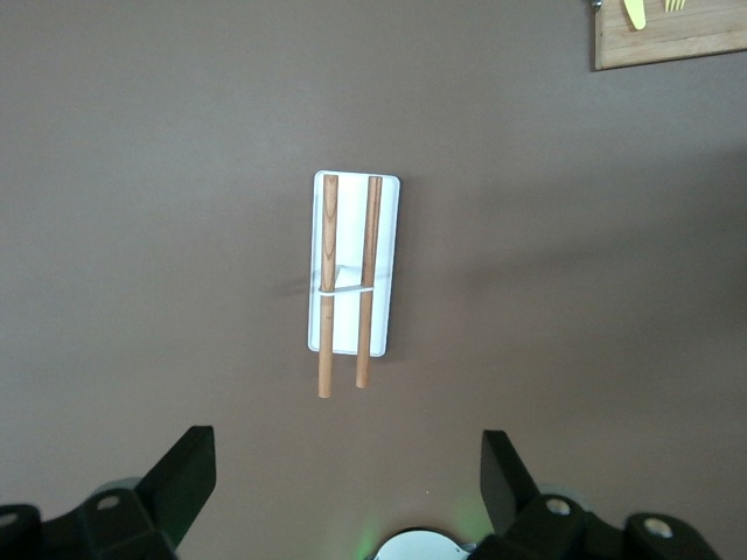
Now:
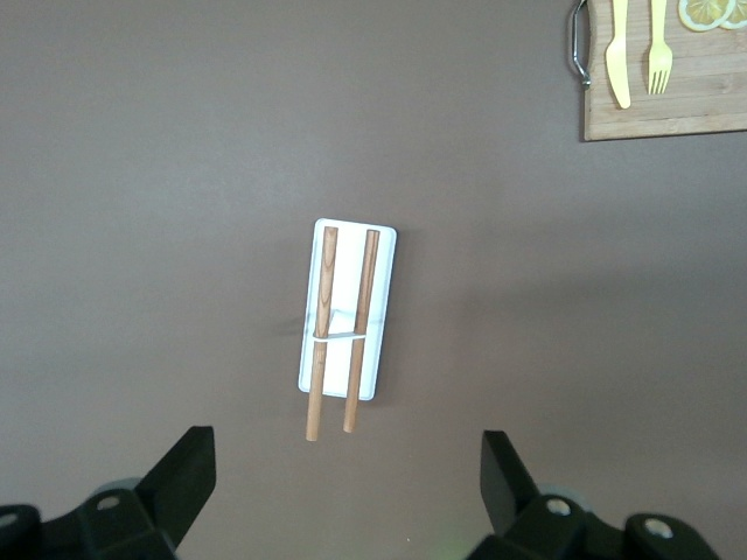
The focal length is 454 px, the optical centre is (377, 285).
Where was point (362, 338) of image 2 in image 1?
[370, 291]
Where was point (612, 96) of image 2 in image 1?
[625, 16]
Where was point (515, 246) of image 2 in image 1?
[524, 189]
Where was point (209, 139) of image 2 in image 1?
[197, 93]
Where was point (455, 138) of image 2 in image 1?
[457, 75]
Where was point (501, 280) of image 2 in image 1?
[511, 225]
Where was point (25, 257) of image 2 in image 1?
[19, 229]
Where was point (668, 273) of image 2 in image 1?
[687, 208]
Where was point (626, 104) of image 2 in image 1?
[641, 25]
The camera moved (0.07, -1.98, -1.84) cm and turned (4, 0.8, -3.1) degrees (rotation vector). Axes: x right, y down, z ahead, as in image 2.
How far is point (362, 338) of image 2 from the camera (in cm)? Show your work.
Same point in image 1: (370, 291)
Lens distortion: small
Without the rotation = (370, 291) rotated by (-4, -0.8, 3.1) degrees = (362, 322)
Parallax in y = 322 - 338 = -16 px
Pixels from centre = 322 - 285 = 37 px
Depth = (focal length × move down - pixels from centre × move ahead) / parallax = (454 × (-1.98) - 37 × (-1.84)) / (-16) = (-898.92 - (-68.08)) / (-16) = -830.84 / (-16) = 51.9 cm
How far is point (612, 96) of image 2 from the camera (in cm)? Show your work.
Same point in image 1: (625, 16)
Lens distortion: small
Without the rotation = (625, 16) rotated by (-4, -0.8, 3.1) degrees = (621, 72)
Parallax in y = 72 - 96 = -24 px
Pixels from centre = 72 - 285 = -213 px
Depth = (focal length × move down - pixels from centre × move ahead) / parallax = (454 × (-1.98) - (-213) × (-1.84)) / (-24) = (-898.92 - 391.92) / (-24) = -1290.84 / (-24) = 53.8 cm
